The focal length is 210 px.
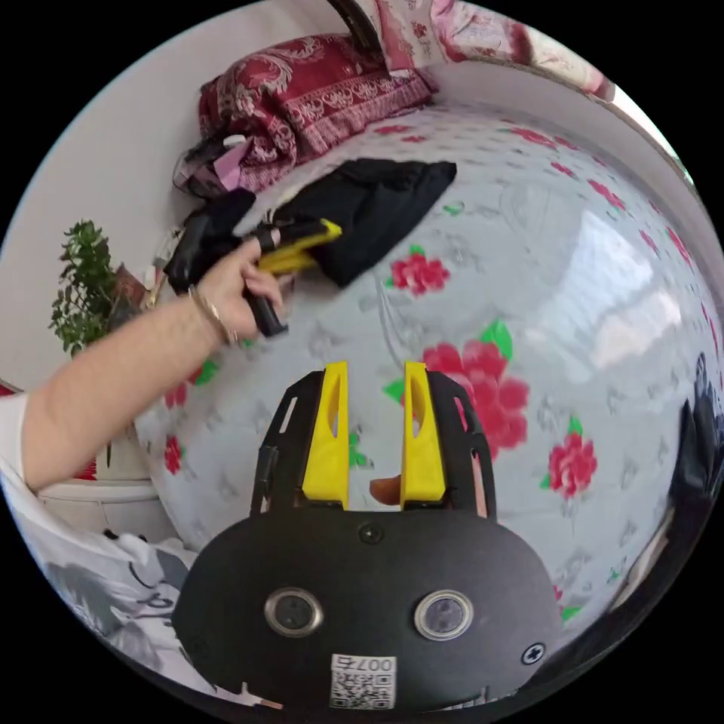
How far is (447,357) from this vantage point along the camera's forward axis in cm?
20.4

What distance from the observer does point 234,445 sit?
0.245 metres

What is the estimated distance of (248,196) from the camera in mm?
390

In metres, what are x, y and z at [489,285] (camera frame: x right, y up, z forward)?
(0.149, 0.101, 0.210)

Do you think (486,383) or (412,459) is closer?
(412,459)

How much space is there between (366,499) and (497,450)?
0.136 m

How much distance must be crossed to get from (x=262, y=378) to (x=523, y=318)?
0.325 metres

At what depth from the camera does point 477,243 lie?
0.229 meters

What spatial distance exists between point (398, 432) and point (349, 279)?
0.624ft

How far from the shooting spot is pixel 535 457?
0.505 feet

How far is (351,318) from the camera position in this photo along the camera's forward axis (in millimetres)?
245

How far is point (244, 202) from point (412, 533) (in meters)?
0.678

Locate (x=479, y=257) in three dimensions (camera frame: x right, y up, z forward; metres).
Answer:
(0.148, 0.145, 0.223)

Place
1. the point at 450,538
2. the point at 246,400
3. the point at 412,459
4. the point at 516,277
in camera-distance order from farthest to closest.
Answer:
the point at 246,400, the point at 516,277, the point at 412,459, the point at 450,538

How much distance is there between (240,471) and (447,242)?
1.354 feet

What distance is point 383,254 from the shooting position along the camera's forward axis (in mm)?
256

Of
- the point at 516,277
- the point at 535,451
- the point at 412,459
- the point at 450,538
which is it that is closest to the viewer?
the point at 450,538

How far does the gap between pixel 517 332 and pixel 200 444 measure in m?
0.457

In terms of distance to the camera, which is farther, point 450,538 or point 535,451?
point 535,451

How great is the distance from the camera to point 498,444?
0.555 ft

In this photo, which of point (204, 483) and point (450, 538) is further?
point (204, 483)

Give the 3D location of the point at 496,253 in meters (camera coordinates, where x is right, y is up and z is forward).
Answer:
(0.174, 0.154, 0.218)

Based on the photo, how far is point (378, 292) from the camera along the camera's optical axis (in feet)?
0.805
